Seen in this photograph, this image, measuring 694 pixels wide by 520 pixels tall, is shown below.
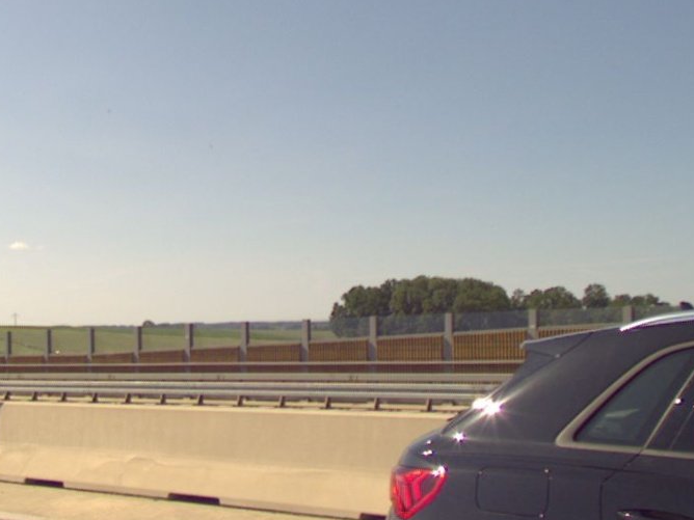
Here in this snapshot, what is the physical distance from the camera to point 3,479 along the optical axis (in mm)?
10153

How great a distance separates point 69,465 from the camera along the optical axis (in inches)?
386

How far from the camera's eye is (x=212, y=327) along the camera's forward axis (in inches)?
190

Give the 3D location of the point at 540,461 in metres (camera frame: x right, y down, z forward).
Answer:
(0.70, 0.73, 3.94)

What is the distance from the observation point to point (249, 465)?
145 inches

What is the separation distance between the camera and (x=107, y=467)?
9.54 metres

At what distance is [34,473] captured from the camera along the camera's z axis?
32.8 feet

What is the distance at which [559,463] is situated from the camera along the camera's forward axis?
3912mm

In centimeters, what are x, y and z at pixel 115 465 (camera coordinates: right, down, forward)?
(-218, 188, 950)

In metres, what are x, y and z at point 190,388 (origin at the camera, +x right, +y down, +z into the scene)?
(-4.04, 3.21, 26.34)

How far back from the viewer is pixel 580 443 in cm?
401

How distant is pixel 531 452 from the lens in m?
3.91
